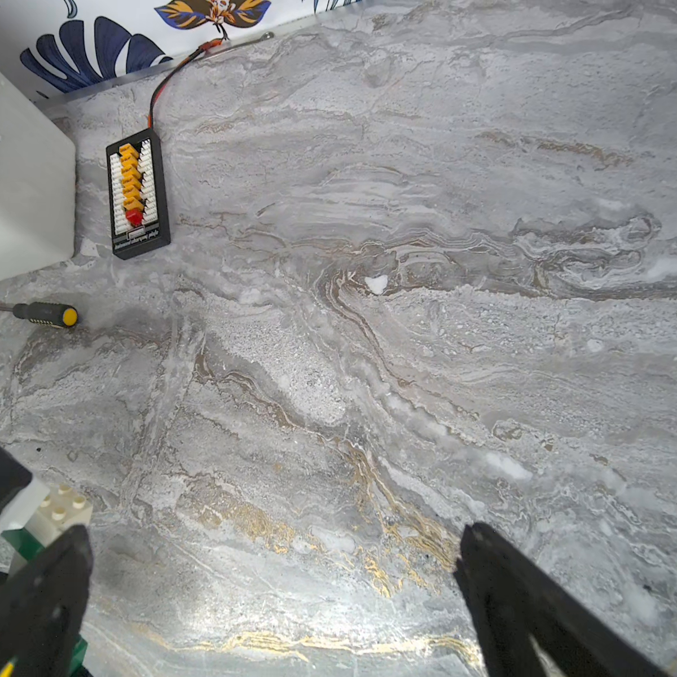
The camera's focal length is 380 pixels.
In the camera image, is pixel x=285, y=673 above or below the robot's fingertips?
Below
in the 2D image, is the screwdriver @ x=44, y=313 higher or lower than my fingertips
Higher
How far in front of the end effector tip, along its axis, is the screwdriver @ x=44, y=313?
Approximately 33.5cm
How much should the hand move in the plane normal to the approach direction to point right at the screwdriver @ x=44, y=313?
27.7cm to the left and 9.1cm down
